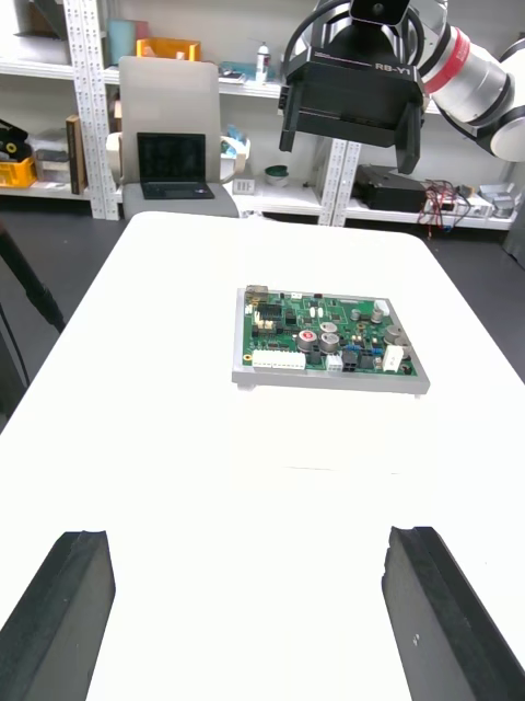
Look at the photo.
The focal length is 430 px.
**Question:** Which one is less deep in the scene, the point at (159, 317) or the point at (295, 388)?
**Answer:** the point at (295, 388)

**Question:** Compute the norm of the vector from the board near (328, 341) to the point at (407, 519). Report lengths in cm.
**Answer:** 22 centimeters

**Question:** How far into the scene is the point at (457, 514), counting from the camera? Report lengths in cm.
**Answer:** 48 centimeters

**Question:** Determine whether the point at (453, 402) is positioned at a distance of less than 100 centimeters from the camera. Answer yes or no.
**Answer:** yes

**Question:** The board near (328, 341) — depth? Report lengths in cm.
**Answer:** 45 centimeters

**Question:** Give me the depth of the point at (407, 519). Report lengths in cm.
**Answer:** 47 centimeters

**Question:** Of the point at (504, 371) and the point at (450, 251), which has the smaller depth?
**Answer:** the point at (504, 371)

